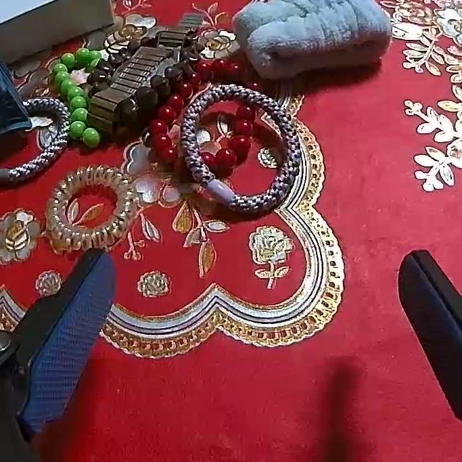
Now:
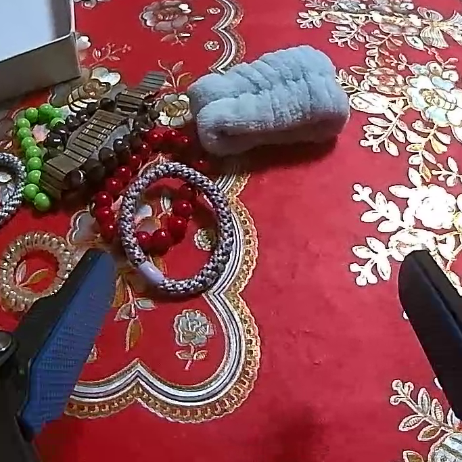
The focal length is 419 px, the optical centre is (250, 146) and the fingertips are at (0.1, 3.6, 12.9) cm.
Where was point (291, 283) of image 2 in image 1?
[362, 193]
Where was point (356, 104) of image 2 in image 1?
[393, 32]
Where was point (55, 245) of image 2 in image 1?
[111, 176]
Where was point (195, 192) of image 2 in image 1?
[254, 112]
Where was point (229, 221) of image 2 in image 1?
[294, 135]
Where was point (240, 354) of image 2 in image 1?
[323, 267]
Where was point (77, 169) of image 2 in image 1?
[128, 98]
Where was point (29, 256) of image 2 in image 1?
[81, 192]
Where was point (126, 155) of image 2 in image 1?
[178, 82]
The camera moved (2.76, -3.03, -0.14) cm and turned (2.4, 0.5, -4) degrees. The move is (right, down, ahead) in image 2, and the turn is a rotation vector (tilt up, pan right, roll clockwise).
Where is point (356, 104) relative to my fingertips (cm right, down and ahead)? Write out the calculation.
Same point in image 1: (393, 32)
Lens distortion: too large to triangulate
Estimated depth ~ 26.3 cm
Right of the camera ~ 6.9 cm
Down from the camera ~ -2.7 cm
Offset = (right, down, depth) - fingertips = (6.9, -2.7, 26.3) - (0.1, 3.6, 12.9) = (6.8, -6.3, 13.4) cm
Between the fingers? no
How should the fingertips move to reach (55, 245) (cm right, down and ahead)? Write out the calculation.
Same point in image 1: (111, 176)
Lens distortion: too large to triangulate
Estimated depth ~ 17.9 cm
Right of the camera ~ -9.2 cm
Down from the camera ~ 4.7 cm
Offset = (right, down, depth) - fingertips = (-9.2, 4.7, 17.9) - (0.1, 3.6, 12.9) = (-9.3, 1.1, 5.0) cm
Between the fingers? no
